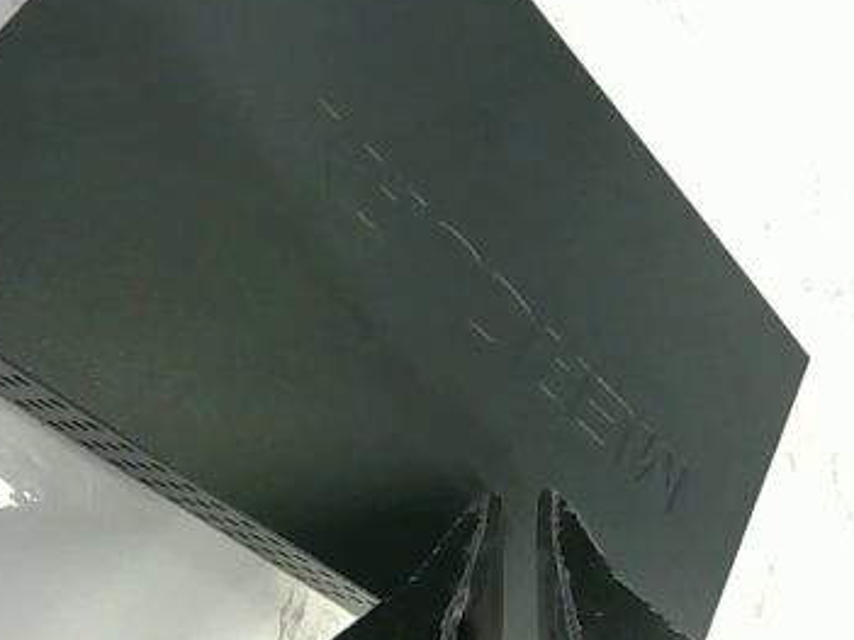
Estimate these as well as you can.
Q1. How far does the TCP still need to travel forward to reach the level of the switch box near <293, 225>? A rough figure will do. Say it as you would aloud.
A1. Two centimetres

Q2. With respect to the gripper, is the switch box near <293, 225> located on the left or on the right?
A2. Left

